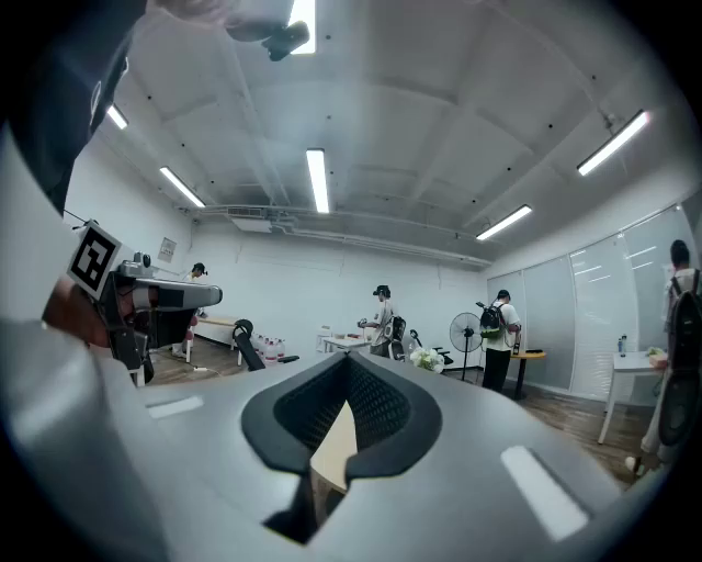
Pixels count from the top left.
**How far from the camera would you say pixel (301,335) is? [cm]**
327.5

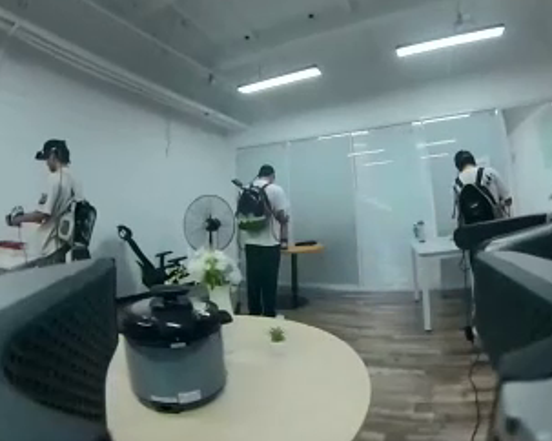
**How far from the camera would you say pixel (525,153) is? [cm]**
275.9

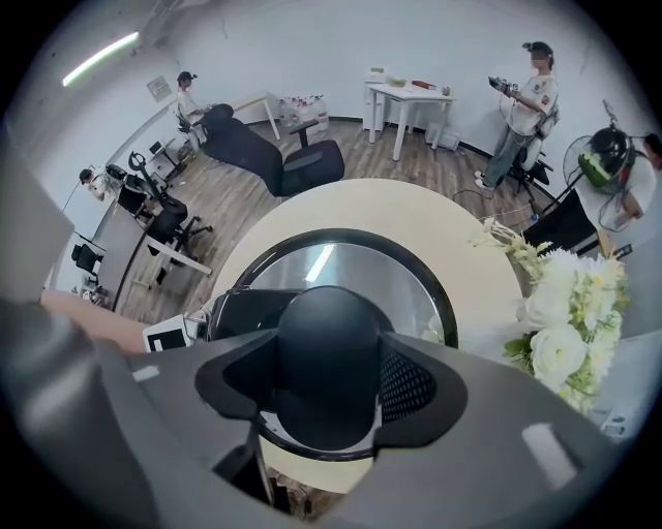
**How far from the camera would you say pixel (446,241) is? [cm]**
40.6

